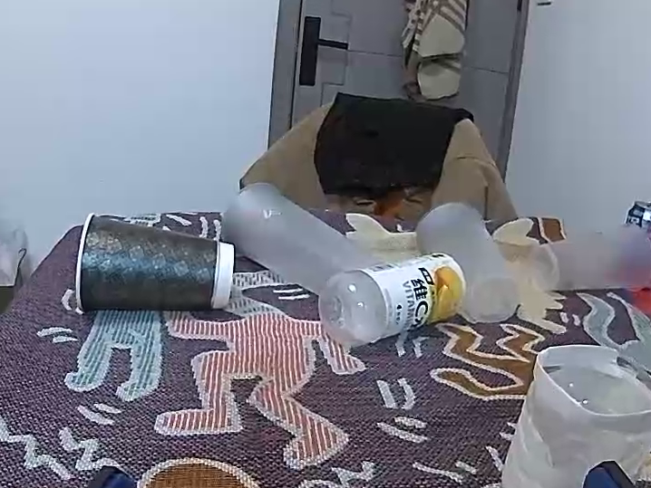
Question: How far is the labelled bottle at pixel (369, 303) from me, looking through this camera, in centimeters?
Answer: approximately 44.6 cm

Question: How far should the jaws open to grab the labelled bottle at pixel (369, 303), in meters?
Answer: approximately 0.057 m

